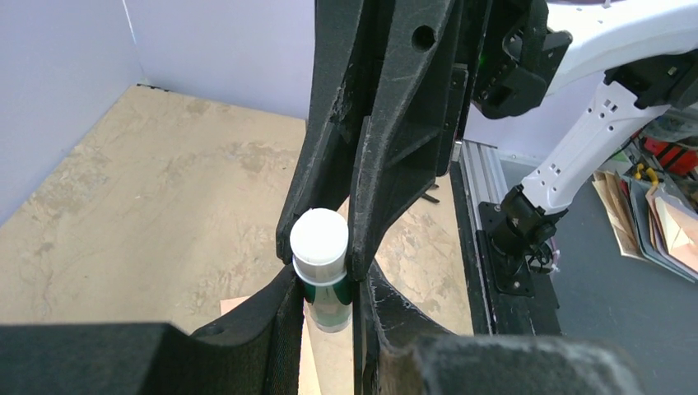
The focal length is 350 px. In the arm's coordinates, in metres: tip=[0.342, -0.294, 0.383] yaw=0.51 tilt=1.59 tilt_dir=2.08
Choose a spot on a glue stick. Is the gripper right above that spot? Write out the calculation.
Glue stick: pixel (318, 238)
Going straight down, the gripper lands at: (335, 258)
Error right in the picture ≈ -0.009 m
Error up in the picture ≈ -0.022 m (as if seen from straight overhead; perspective puts the point's pixel above the landing spot)
Picture right, in the arm's axes = (cos(yaw), sin(yaw)) = (cos(0.51), sin(0.51)) = (0.873, 0.488)
Picture up, in the arm's axes = (-sin(yaw), cos(yaw)) = (-0.488, 0.873)
Move = error right × picture right + error up × picture up = -0.009 × (0.873, 0.488) + (-0.022) × (-0.488, 0.873) = (0.003, -0.024) m
New position = tip + move = (0.342, -0.294) + (0.003, -0.024) = (0.345, -0.318) m
Distance to move = √(0.003² + (-0.024)²) = 0.024 m
Lined up (within 0.02 m)? 0.024 ≥ 0.02, so no
